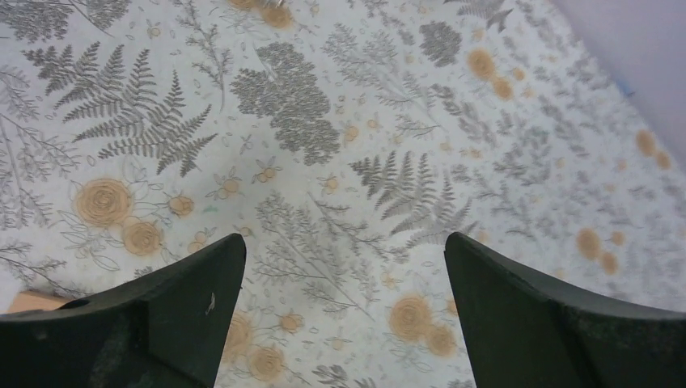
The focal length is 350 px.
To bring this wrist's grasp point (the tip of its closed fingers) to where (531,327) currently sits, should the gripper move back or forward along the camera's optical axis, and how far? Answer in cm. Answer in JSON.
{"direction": "back", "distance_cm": 6.9}

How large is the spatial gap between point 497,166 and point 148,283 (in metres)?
0.400

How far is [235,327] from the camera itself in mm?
295

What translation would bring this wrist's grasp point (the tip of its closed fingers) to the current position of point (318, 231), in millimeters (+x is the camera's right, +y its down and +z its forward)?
(-26, 13, 182)

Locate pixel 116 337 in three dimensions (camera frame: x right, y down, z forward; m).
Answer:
(-0.045, 0.027, 0.068)

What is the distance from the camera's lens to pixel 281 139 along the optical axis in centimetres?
33.5

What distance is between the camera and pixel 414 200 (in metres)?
0.369

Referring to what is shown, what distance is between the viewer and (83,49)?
29.3 cm

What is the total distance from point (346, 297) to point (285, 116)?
0.599 feet

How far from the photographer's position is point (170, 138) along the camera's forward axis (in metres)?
0.303

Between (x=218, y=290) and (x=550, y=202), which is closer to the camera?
(x=218, y=290)

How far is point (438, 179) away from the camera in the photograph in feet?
1.259

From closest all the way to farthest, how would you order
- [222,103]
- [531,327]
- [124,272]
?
[531,327] < [124,272] < [222,103]

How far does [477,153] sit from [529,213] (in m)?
0.097

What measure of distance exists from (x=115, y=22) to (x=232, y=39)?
0.099m

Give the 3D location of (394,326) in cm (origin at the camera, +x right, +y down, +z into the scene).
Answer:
(4.7, 12.4, 33.9)

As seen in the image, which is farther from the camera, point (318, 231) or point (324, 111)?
point (324, 111)

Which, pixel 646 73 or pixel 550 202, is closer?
pixel 550 202

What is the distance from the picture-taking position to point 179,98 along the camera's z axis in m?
0.311

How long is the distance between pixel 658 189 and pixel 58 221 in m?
0.712

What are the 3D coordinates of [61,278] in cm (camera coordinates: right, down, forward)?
(-21.6, 6.1, 26.2)

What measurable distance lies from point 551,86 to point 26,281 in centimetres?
59.1

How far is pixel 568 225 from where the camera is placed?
0.433 metres

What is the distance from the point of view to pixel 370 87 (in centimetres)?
37.6

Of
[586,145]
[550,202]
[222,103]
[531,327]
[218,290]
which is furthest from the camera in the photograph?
[586,145]

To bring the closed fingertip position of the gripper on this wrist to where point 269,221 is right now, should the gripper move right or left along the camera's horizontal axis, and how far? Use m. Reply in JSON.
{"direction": "left", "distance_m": 0.069}

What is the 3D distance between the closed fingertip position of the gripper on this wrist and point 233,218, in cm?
18.8
